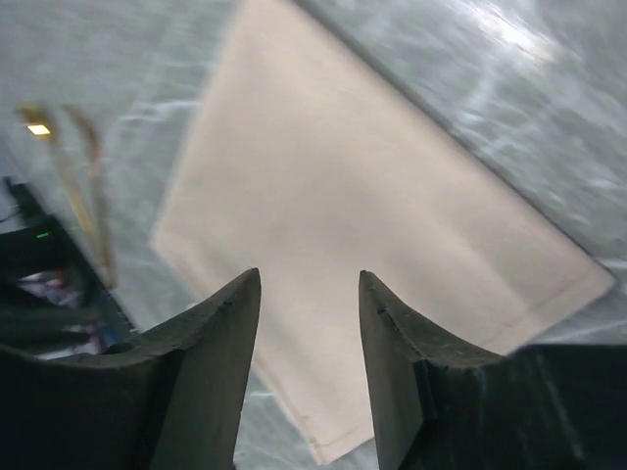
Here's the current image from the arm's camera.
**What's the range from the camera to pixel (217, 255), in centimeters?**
Around 32.7 centimeters

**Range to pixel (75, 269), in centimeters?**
Around 49.1 centimeters

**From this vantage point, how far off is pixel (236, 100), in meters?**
Around 0.273 meters

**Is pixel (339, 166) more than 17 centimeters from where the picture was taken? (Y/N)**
Y

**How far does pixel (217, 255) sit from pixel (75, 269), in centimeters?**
Around 28.2 centimeters

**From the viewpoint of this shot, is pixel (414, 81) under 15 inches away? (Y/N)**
Y

